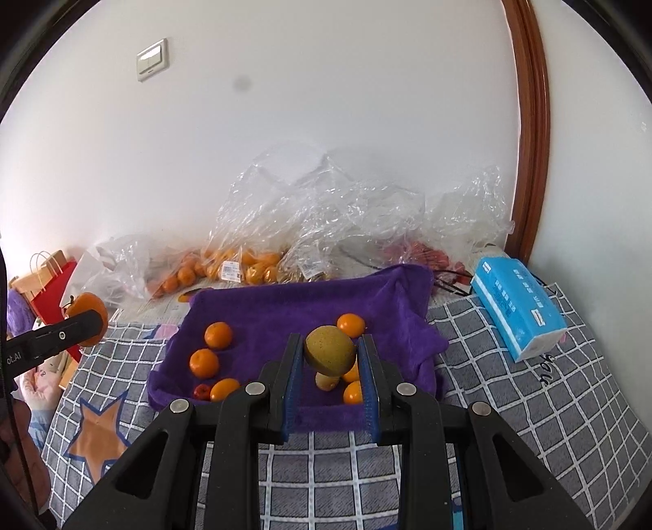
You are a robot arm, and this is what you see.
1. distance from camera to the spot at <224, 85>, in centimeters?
35
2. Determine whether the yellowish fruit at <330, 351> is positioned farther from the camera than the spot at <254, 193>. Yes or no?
No.
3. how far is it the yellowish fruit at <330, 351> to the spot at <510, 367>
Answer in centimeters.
27
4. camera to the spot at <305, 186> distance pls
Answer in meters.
0.43
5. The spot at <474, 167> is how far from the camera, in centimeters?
43
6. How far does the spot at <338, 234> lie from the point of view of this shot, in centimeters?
39
